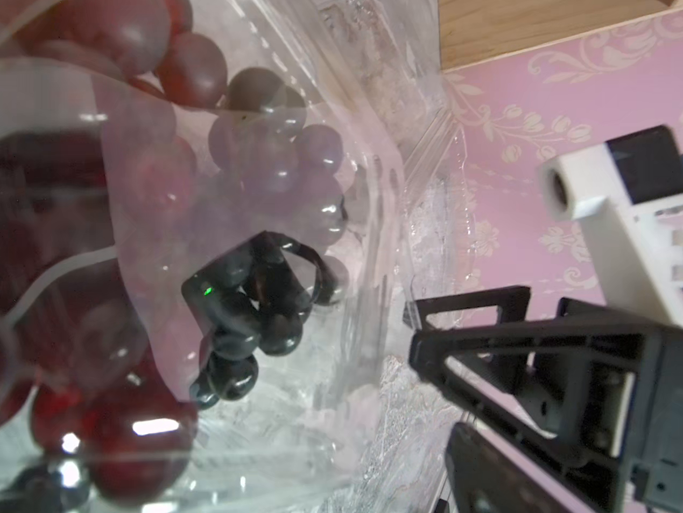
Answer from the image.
distance from camera to the spot at x=591, y=129? I need it in centimetres.
Answer: 52.9
I need to know which of the spot at x=485, y=329 and the spot at x=565, y=20 is farther from the camera.
Answer: spot at x=565, y=20
How far do you reckon the spot at x=565, y=20 is from the spot at x=316, y=324? I need it in centimetres.
Answer: 41.9
Does the spot at x=324, y=0 lie farther from the camera than the spot at x=494, y=422? Answer yes or no.
Answer: yes
What distance separates the spot at x=443, y=410 from the camera? I need it in centimetres.
Answer: 50.6
Please report the distance between the lens and the spot at x=316, y=324. I need it in centimetres.
Answer: 23.7
